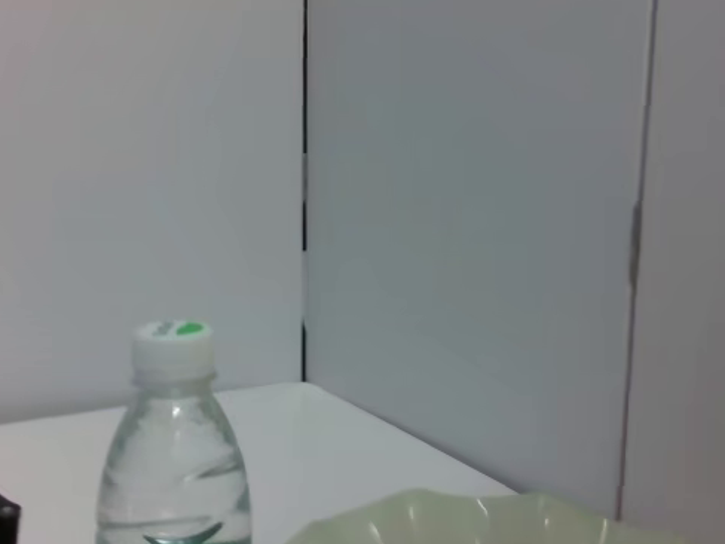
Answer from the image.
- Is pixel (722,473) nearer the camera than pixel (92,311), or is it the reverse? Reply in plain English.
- Pixel (722,473) is the nearer one.
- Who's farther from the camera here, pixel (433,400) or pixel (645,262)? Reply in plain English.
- That would be pixel (433,400).
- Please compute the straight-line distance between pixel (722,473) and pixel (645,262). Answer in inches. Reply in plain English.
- Just about 4.9 inches.
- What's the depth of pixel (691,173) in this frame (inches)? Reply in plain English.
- It's 19.9 inches away.
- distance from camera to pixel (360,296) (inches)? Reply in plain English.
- Approximately 31.9 inches.
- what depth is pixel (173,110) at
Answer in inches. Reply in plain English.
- Estimated at 31.9 inches.
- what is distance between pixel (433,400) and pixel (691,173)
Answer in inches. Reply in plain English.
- Straight line: 11.8 inches.
